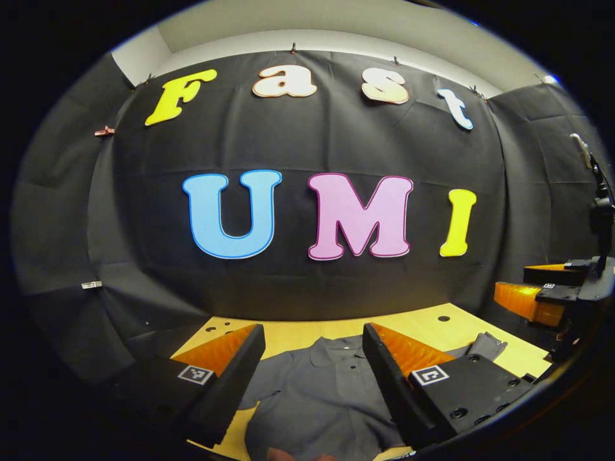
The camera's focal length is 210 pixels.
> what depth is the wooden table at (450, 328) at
I'd estimate 563 millimeters.
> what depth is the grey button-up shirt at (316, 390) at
I'd estimate 345 millimeters.
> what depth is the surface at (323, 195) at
I'd estimate 641 millimeters.
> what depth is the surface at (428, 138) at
I'd estimate 617 millimeters.
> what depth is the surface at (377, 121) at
I'd estimate 615 millimeters.
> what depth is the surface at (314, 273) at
I'd estimate 688 millimeters.
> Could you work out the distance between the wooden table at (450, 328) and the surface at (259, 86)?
I'd say 1282 millimeters.
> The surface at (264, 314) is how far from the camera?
The surface at (264, 314) sits about 736 millimeters away.
